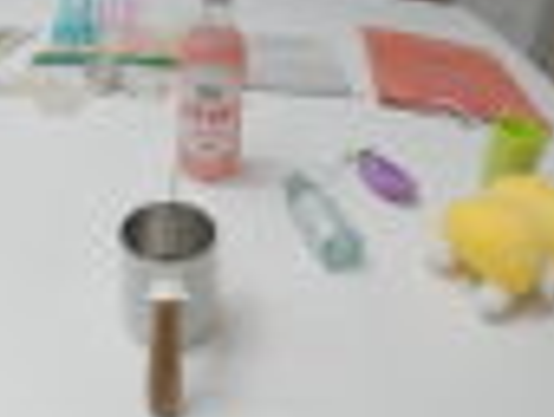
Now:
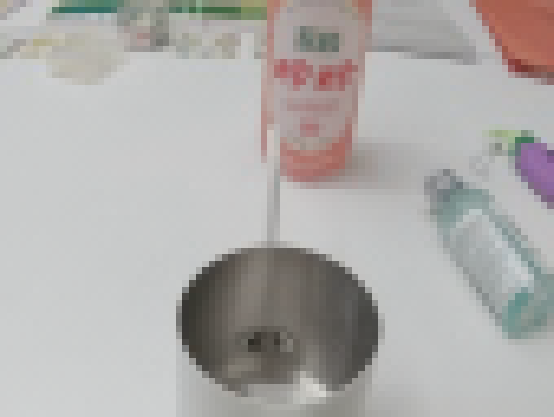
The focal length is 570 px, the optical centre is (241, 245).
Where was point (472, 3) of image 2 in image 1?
[365, 48]
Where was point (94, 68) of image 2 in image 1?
[67, 107]
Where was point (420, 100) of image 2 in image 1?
[299, 129]
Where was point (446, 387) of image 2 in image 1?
[280, 295]
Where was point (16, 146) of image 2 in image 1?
[15, 160]
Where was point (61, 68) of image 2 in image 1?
[44, 106]
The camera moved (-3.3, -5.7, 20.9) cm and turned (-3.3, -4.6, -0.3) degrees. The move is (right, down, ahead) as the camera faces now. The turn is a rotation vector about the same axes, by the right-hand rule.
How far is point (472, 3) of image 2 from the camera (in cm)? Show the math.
In image 1: (365, 48)
Lens distortion: too large to triangulate
Estimated depth ≈ 74.5 cm
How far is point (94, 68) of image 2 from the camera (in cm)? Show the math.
In image 1: (67, 107)
Lens distortion: too large to triangulate
Estimated depth ≈ 51.3 cm
